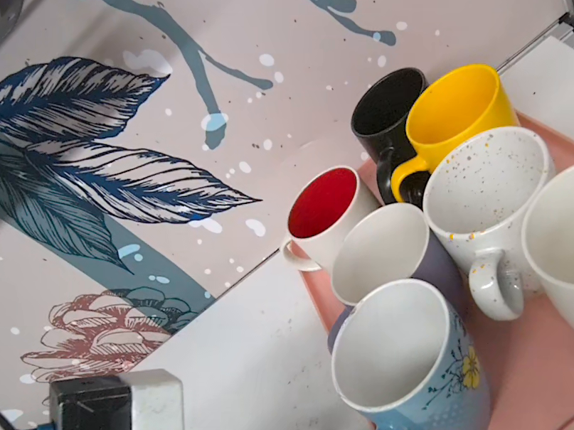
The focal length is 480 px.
What's the camera depth reading for the spot at pixel (99, 156)? Measure in millimeters. Number only.
591

From the camera, how far is the spot at pixel (95, 177)? Measure in millimeters. Number only.
603

I'd like the distance from the camera to the spot at pixel (113, 307). Measure in millimeters. Number only.
686

How far off is the spot at pixel (206, 148) from the spot at pixel (518, 308)? Measure in millimeters. Number only.
408

Which has more distance from the camera: the spot at pixel (206, 148) or the spot at pixel (518, 308)?
spot at pixel (206, 148)

How far into the scene is the spot at pixel (215, 230), counting from the camera? Measure in millimeters. Number only.
644

Camera-to-spot at pixel (373, 52) range? Measure in millimeters. Number only.
550

